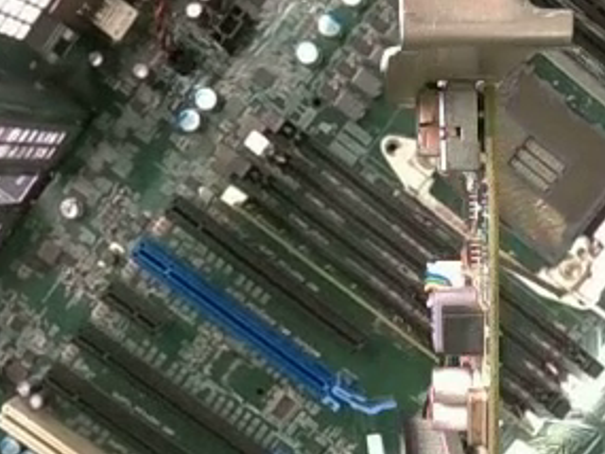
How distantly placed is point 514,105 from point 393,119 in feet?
0.149

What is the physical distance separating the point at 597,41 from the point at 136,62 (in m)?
0.169

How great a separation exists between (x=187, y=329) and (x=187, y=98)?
0.088m

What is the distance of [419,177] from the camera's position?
31.5 cm

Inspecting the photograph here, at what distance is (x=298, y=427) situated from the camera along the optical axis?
32.7 centimetres

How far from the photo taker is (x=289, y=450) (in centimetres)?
32.8

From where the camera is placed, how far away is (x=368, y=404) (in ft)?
1.020

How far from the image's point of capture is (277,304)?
324mm

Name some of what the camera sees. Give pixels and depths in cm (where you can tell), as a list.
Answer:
- motherboard (128,200): 32.7 cm
- gpu (472,306)

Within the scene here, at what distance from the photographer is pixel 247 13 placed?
1.031ft

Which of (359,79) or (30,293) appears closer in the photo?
(359,79)

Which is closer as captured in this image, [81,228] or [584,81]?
[584,81]

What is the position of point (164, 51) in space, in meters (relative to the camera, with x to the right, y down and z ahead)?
(-0.046, -0.059, 0.298)

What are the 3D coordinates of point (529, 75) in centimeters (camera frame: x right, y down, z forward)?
(8.5, -5.6, 30.8)

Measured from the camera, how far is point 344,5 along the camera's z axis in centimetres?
31.1

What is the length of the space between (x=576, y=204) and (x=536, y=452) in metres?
0.100

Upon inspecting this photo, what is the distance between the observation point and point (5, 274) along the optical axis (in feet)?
1.097
